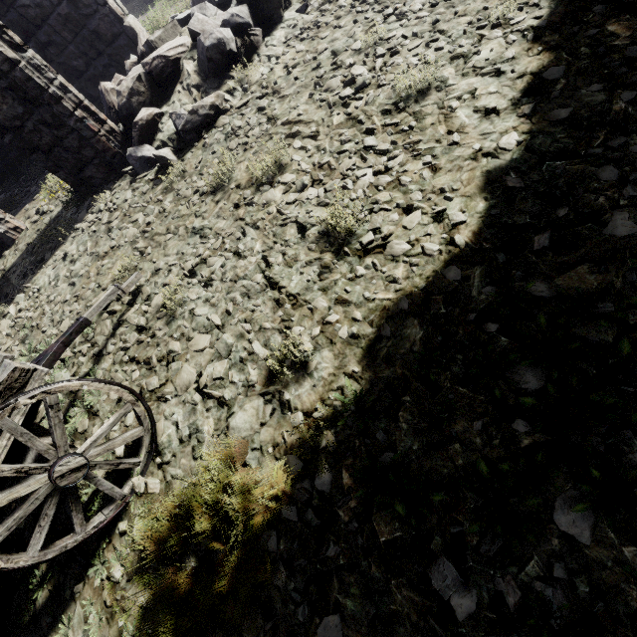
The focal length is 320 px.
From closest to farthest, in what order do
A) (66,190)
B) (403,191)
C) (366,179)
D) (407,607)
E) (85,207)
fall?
1. (407,607)
2. (403,191)
3. (366,179)
4. (85,207)
5. (66,190)

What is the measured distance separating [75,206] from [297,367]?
550 centimetres

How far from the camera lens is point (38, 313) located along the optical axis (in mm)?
4523

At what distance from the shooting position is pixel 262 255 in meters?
3.11

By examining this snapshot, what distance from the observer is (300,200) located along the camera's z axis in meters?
3.18

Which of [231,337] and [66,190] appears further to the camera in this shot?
[66,190]

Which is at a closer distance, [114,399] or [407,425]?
[407,425]

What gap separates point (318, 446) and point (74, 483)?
172 cm

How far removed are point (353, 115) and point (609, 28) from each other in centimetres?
212

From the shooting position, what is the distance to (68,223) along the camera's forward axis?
514cm

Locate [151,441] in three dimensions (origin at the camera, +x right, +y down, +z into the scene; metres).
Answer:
(-1.41, 1.04, 2.70)

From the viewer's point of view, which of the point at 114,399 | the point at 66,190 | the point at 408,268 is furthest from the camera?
the point at 66,190

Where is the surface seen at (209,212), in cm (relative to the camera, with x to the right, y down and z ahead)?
(-130, -126, 379)

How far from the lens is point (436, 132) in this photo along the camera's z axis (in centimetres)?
282

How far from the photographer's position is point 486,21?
317cm

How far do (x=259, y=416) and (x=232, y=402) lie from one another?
0.30m

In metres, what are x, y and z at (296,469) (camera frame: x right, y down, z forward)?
(-0.15, 1.00, 2.12)

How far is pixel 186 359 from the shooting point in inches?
116

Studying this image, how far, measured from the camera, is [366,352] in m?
2.25

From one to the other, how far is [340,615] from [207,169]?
4.65 meters

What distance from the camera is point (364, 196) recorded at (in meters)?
2.86

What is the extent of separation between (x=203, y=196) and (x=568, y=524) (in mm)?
4386

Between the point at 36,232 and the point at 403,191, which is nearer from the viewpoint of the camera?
the point at 403,191
